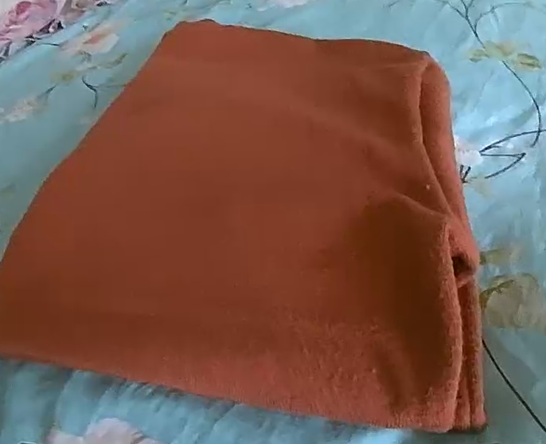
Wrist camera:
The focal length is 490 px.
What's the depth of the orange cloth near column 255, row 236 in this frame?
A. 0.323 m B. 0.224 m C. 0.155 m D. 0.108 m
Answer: B. 0.224 m
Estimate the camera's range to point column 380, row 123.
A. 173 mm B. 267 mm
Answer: B. 267 mm
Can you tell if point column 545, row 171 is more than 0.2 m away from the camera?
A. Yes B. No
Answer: A. Yes
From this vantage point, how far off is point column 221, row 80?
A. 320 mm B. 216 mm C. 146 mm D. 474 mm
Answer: A. 320 mm
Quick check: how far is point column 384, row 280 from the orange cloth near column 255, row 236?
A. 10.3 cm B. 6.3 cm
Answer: B. 6.3 cm
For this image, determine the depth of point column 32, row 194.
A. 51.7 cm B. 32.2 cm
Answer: B. 32.2 cm
